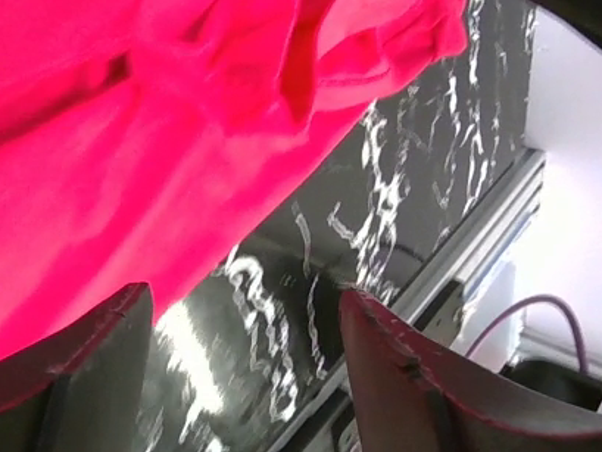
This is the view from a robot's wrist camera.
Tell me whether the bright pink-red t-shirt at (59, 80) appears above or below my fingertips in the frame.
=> The bright pink-red t-shirt at (59, 80) appears above the fingertips in the frame.
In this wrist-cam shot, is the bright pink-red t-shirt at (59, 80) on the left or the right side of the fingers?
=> Hmm, left.
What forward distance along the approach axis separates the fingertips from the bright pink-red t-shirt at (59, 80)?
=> 7.7 cm from the fingertips.
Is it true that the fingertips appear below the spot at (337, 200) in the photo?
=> Yes.
